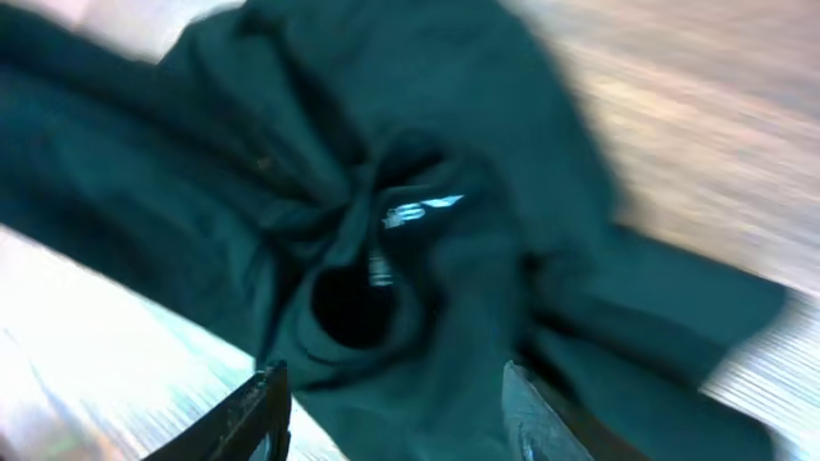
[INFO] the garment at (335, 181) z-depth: 0.231 m
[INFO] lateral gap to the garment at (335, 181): 0.040 m to the left
